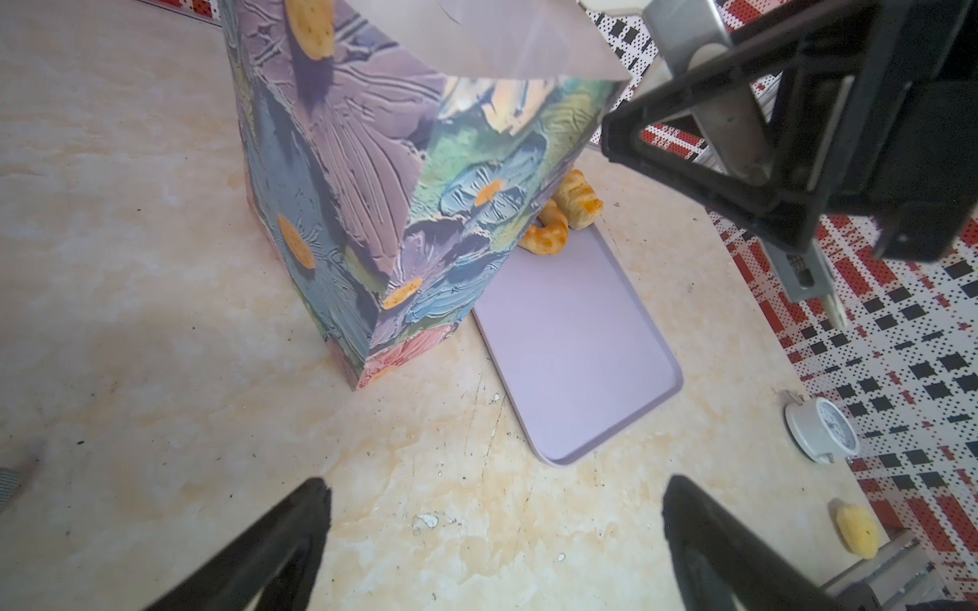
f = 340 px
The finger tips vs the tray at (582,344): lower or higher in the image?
Lower.
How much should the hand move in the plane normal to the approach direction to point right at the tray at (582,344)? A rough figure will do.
Right 11 centimeters; down 15 centimeters.
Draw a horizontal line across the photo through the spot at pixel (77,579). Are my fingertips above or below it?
Above.
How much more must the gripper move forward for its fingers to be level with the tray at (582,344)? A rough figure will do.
30 centimeters.
